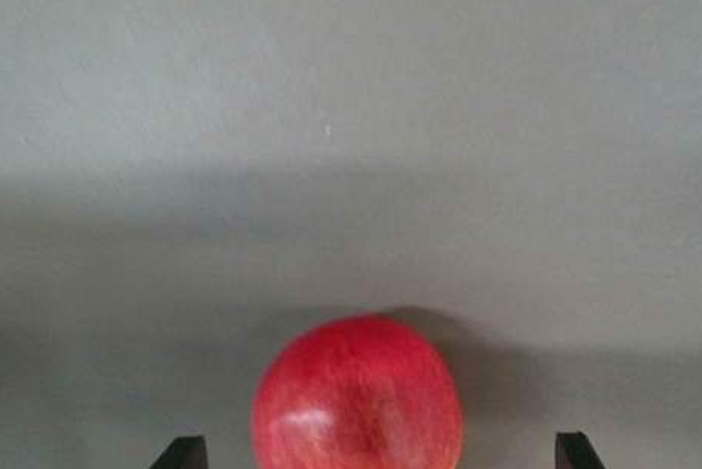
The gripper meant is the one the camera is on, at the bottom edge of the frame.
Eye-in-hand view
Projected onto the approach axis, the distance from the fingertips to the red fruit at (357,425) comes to 2 centimetres.
